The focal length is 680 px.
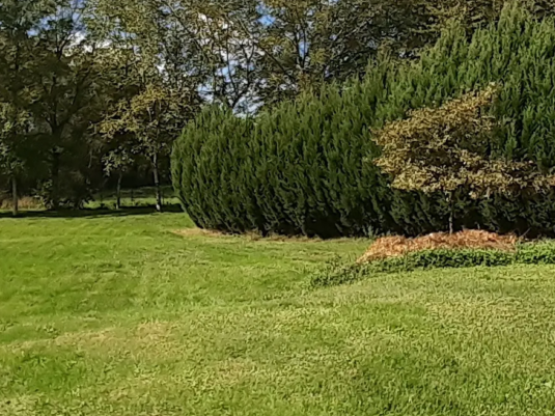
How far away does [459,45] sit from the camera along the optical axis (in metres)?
13.0

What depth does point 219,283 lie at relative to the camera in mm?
8791

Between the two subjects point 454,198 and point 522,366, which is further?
point 454,198

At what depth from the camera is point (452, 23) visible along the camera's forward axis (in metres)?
13.4

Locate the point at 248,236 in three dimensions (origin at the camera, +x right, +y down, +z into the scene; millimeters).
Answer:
(-713, 652, 16070)

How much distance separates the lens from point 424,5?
77.1 ft

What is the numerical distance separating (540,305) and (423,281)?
1.67m

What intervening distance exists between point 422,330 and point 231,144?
11883mm

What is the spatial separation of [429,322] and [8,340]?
345cm

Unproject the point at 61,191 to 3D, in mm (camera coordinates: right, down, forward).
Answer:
(-9571, -746, 29340)

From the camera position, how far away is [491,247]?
33.5ft

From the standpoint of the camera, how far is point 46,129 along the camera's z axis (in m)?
29.2

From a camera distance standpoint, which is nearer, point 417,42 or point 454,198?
point 454,198

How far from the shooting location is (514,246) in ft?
32.8

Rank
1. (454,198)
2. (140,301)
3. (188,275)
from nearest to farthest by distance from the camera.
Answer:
1. (140,301)
2. (188,275)
3. (454,198)

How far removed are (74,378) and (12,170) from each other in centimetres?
2508

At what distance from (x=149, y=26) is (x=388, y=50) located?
28.8 ft

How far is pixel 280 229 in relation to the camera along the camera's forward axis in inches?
626

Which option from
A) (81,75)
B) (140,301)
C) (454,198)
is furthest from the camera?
(81,75)

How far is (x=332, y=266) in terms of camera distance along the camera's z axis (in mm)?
9644

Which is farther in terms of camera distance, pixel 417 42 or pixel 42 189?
pixel 42 189

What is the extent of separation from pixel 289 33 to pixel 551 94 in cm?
1415

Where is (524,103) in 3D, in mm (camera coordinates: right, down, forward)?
(3978, -1719, 11851)
